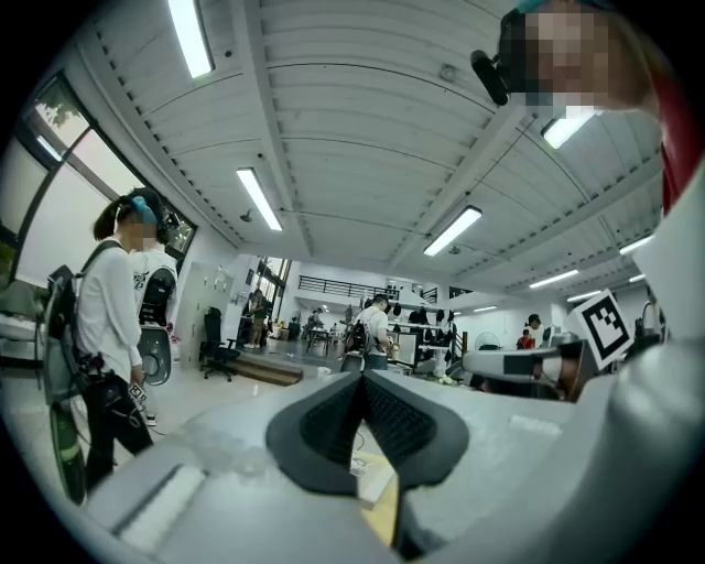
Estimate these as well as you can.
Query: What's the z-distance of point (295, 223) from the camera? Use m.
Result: It's 2.441 meters away.
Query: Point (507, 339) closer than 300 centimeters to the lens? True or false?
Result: False
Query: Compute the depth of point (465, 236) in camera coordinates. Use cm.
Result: 237.6 centimeters.
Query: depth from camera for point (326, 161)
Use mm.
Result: I'd estimate 1515 millimeters.
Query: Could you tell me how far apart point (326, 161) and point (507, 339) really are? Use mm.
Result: Straight line: 6205 millimeters.
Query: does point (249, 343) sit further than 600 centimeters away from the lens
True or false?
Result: False
